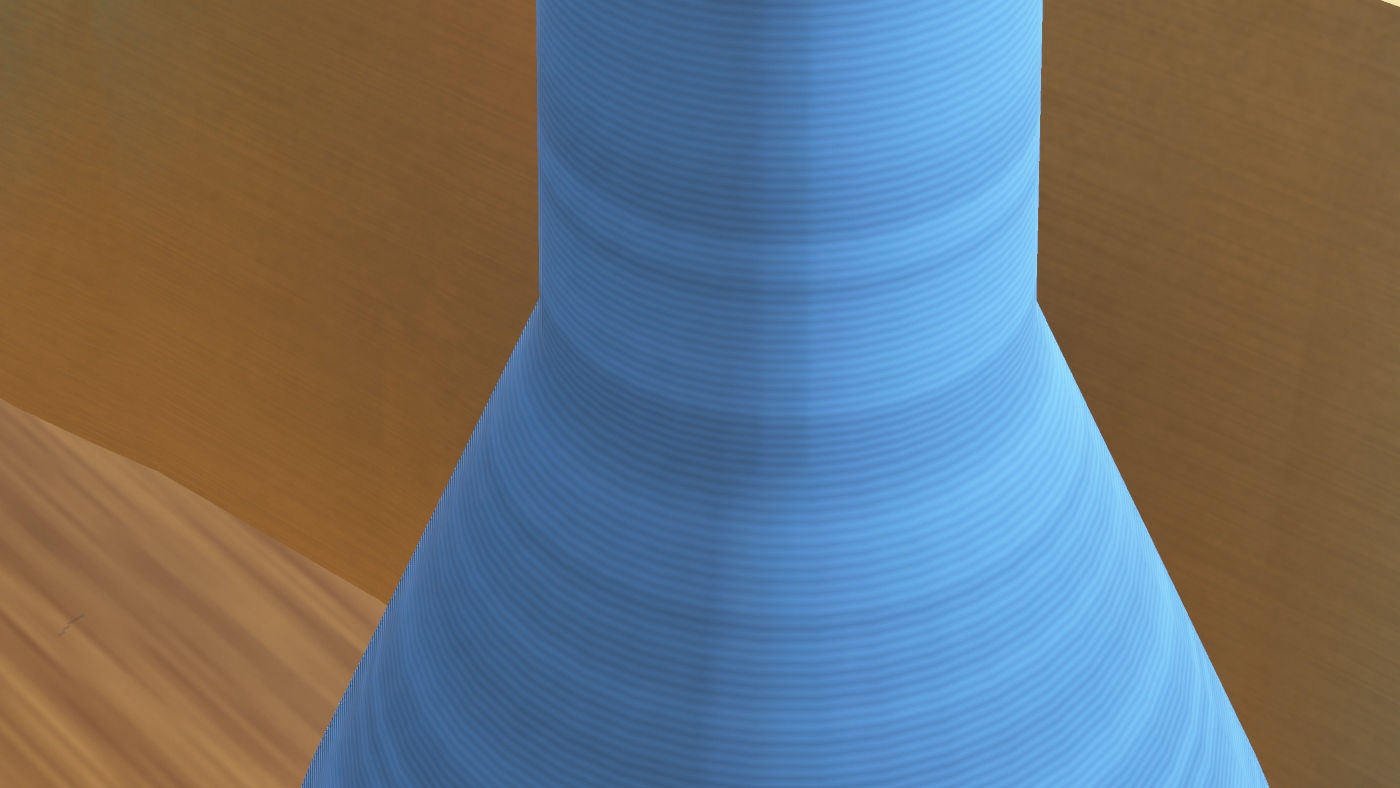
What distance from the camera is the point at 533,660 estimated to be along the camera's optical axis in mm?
189

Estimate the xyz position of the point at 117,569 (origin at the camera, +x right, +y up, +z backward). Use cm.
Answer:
(-10.4, -3.1, -52.6)

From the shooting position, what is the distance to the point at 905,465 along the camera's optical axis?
180 mm

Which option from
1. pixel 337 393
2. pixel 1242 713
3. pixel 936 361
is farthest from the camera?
pixel 337 393

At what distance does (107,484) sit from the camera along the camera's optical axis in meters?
0.544

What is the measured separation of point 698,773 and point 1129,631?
3.2 cm

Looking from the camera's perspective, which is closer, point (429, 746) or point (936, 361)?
point (936, 361)

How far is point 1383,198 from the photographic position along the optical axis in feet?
0.977

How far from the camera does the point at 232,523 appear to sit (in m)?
0.535

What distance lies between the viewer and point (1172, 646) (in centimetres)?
20.3

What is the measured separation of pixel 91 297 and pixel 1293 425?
216 millimetres

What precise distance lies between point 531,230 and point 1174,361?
9.7 centimetres

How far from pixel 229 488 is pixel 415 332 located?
0.067 metres

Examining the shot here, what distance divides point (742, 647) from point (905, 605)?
1.0cm

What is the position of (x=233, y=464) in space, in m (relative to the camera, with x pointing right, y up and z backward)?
(-0.073, -0.011, -0.462)

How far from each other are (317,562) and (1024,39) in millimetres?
304

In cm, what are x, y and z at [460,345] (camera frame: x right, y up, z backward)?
(-3.3, 0.7, -40.7)

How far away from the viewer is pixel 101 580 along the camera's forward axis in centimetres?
52.4

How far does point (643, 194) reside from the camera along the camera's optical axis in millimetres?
170

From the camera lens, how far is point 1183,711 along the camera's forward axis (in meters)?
0.202

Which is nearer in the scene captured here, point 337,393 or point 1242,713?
point 1242,713

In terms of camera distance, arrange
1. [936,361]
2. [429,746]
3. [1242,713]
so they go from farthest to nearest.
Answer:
[1242,713]
[429,746]
[936,361]
